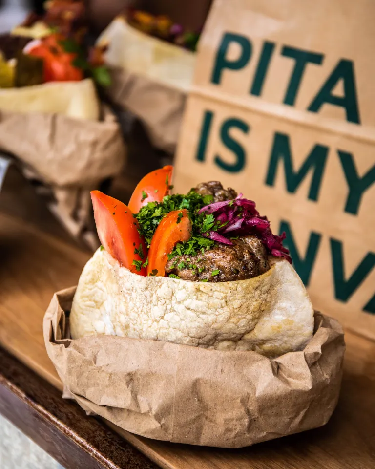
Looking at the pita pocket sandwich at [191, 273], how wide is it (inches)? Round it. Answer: I'd estimate 5 inches.
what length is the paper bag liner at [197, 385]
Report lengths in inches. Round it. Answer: It comes to about 6 inches.
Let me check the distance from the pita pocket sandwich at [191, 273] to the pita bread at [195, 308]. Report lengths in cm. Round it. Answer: Estimated: 2 centimetres.
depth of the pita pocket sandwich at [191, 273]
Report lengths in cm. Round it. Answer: The camera is 43 centimetres from the pita pocket sandwich at [191, 273].
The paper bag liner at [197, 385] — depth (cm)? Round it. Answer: I'd estimate 42 centimetres.
